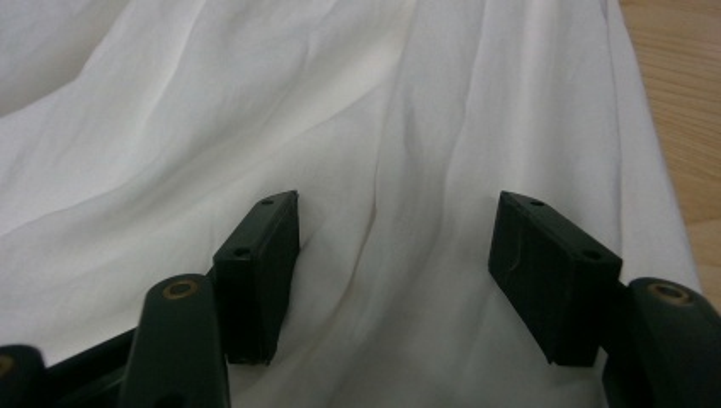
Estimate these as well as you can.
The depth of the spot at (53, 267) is 99 millimetres.
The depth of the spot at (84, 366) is 61 millimetres.
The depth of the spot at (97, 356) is 62 millimetres.
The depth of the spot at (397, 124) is 112 millimetres.
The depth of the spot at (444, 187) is 101 millimetres.
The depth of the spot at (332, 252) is 99 millimetres.
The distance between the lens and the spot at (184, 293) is 65 millimetres.
